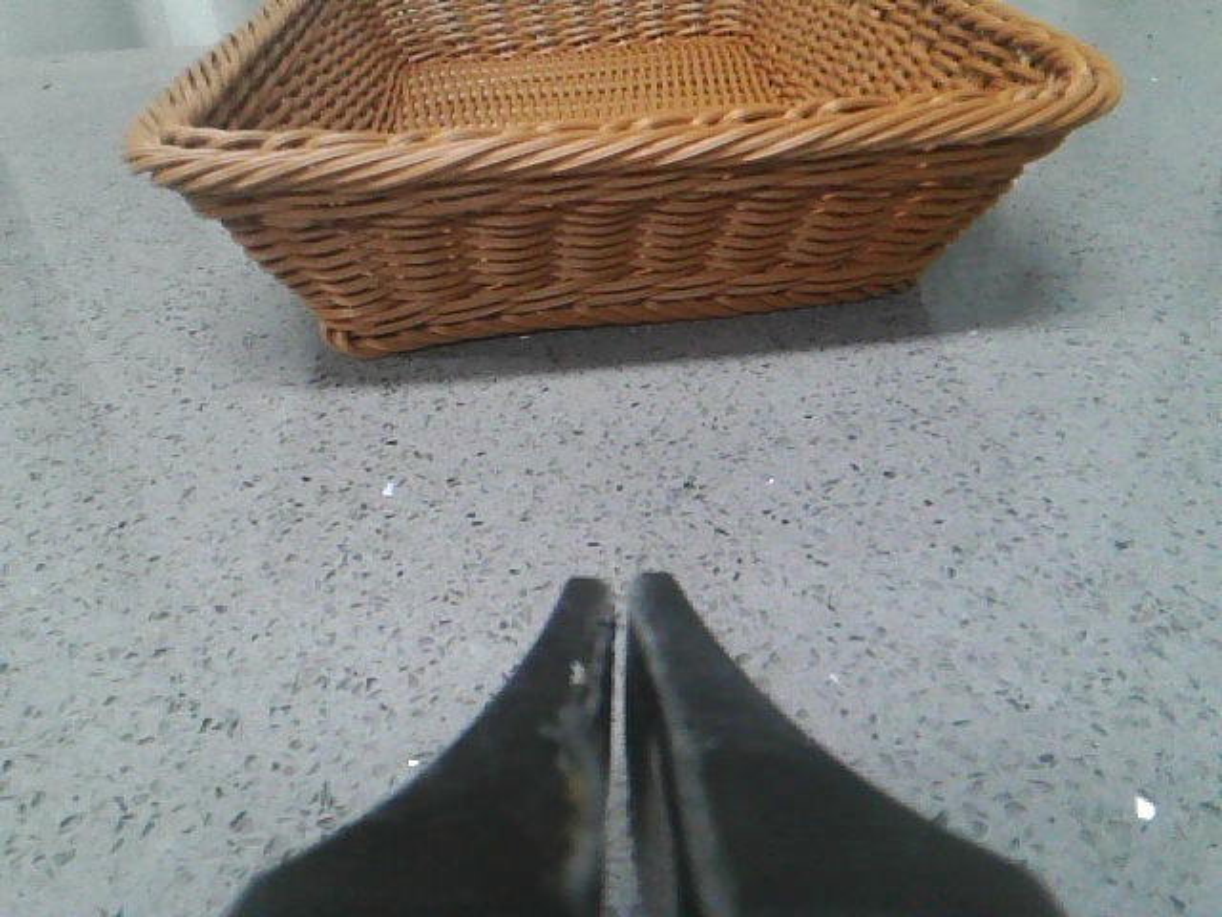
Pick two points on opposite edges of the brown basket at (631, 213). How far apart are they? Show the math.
Physical span ≈ 19.9 cm
Edges: (149, 178), (1014, 178)
Span in pixels = 1014 - 149 = 865 px
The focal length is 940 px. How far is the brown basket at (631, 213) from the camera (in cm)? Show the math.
Distance from the camera = focal length * physical span / span in pixels = 940 * 19.9 / 865 = 21.6 cm
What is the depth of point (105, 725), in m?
0.17
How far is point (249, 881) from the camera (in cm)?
14.2
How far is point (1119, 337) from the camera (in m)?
0.26
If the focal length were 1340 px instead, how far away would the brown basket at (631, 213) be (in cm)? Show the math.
Distance from the camera = focal length * physical span / span in pixels = 1340 * 19.9 / 865 = 30.8 cm
